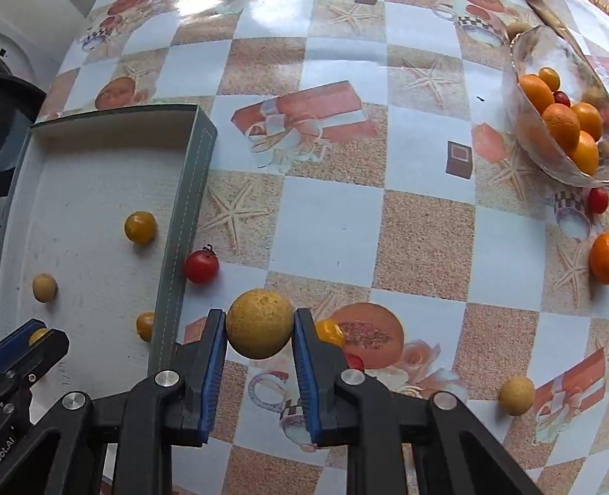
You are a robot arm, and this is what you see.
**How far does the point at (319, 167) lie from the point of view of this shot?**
Close to 8 in.

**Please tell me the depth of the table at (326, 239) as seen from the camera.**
Its depth is about 8 in.

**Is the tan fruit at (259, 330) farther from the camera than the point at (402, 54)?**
No.

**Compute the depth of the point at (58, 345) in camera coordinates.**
Roughly 5 in from the viewpoint.

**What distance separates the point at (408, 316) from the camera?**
I'd estimate 7 in.

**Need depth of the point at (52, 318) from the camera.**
8 in, roughly.

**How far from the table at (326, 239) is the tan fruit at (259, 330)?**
Approximately 4 in.

